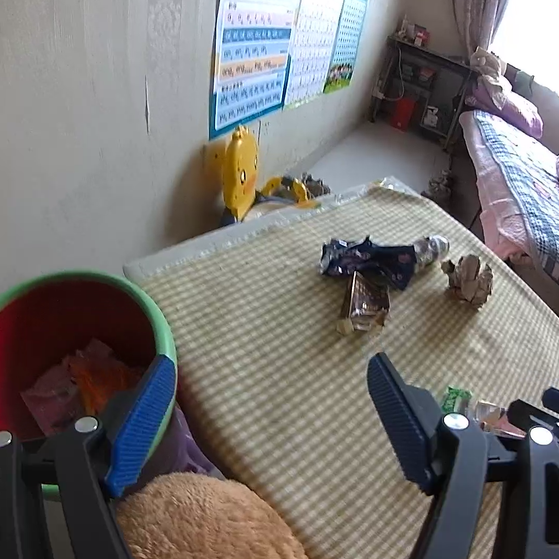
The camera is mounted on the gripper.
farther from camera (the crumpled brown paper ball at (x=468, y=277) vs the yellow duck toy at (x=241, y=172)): yellow duck toy
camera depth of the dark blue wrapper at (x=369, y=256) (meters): 0.389
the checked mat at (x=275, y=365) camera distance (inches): 12.0
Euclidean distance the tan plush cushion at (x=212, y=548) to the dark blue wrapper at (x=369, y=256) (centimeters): 35.0
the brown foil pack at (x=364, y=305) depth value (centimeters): 34.1
